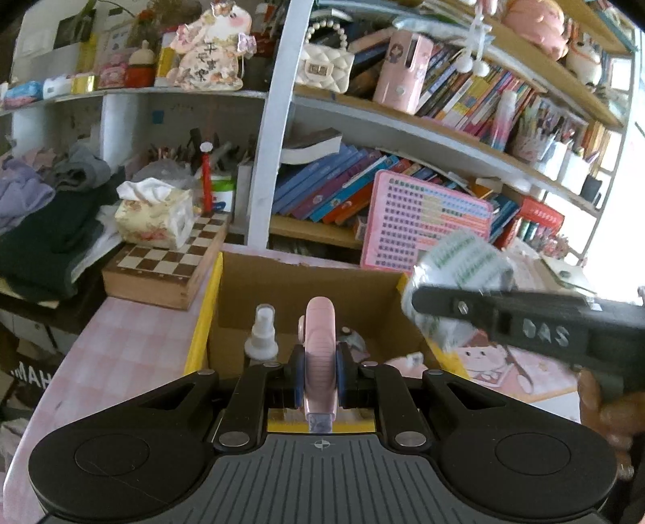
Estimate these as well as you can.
The depth of the spot at (311, 22) is 41 cm.
The distance separating the spot at (335, 159) and the spot at (276, 264) is roughly 37 cm.
The distance between the lens and the spot at (276, 264) is 35 cm.
The spot at (363, 174) sits 63 cm from the camera.
A string stretched from the spot at (363, 174) to the spot at (313, 321) would measure 56 cm.
